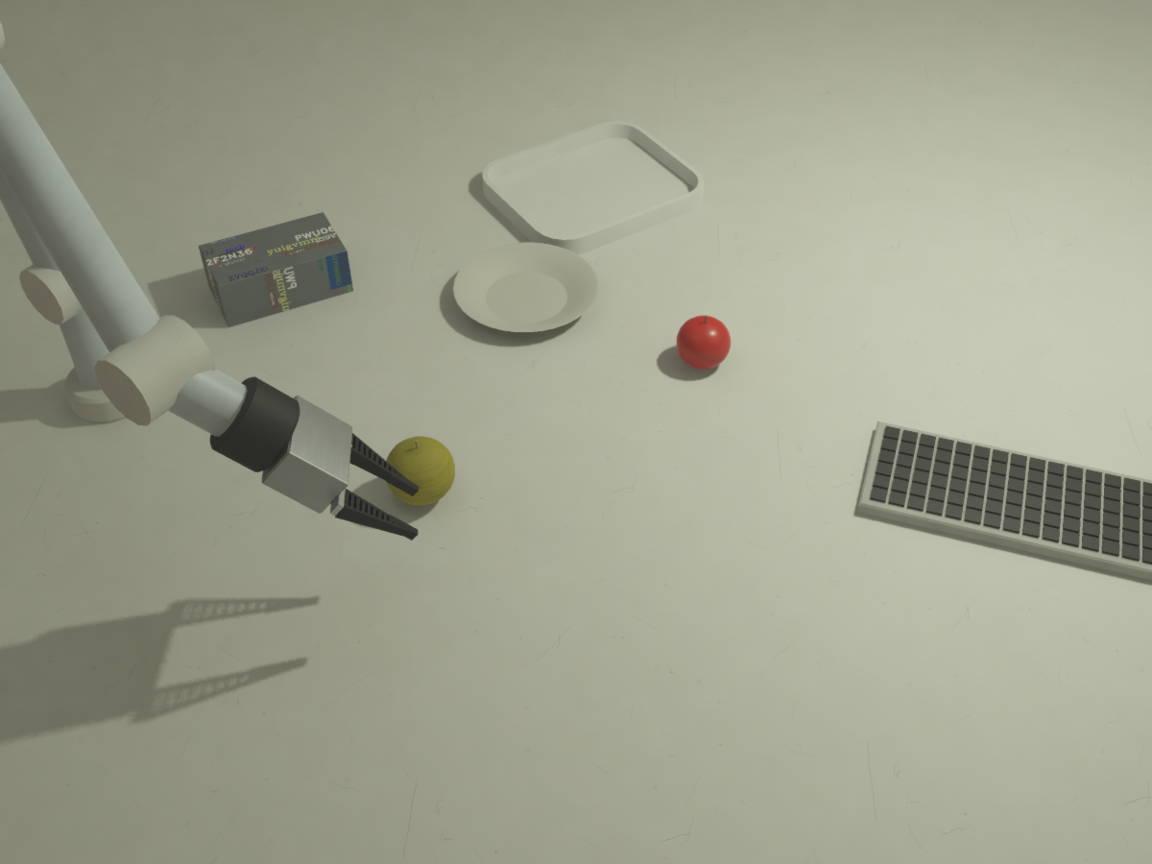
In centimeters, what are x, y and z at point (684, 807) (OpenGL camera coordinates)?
(9.1, -31.6, -105.1)

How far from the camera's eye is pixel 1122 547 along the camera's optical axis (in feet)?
4.046

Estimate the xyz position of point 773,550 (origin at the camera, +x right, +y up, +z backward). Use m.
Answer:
(0.198, -0.119, -1.252)

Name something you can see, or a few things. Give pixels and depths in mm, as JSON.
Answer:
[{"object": "box", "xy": [276, 269], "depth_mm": 1479}, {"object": "keyboard", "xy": [1010, 499], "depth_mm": 1278}]

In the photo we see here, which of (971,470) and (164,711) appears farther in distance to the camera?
(971,470)

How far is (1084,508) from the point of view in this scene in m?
1.270

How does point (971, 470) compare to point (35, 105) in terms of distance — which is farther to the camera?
point (35, 105)

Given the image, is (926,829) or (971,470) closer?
(926,829)

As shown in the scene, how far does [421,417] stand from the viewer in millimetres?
1390

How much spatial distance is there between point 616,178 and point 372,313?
0.421m

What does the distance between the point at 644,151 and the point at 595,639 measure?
2.780 feet

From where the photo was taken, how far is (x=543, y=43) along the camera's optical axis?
2007mm

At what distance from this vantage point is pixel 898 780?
1.069m

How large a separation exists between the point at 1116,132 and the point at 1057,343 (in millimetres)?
515

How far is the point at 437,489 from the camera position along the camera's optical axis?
1261 mm

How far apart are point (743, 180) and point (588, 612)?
774 mm

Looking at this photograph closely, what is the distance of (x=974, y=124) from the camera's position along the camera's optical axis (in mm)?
1831

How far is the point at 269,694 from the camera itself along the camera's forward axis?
1.131 metres
